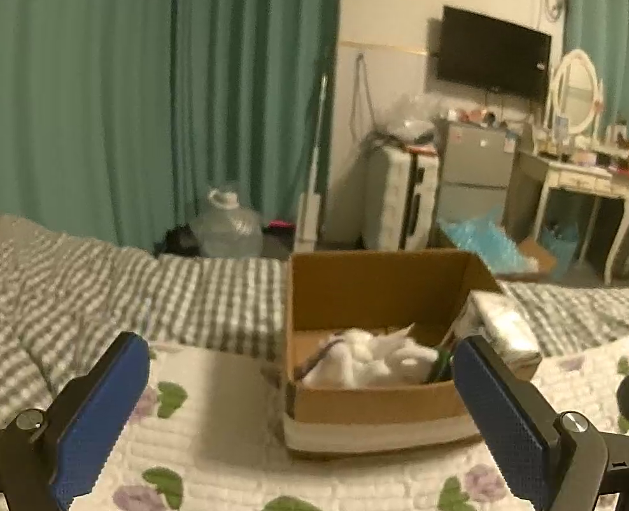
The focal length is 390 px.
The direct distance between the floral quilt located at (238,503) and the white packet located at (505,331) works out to 265 millimetres.
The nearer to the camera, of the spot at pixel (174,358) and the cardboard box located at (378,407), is the cardboard box located at (378,407).
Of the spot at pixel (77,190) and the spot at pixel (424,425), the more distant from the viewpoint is the spot at pixel (77,190).
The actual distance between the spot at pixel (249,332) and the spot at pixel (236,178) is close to 1910 millimetres.
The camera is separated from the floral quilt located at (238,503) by 279 millimetres.
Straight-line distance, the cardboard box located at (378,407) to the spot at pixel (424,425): 56 millimetres.
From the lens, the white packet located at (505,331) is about 300 millimetres away.
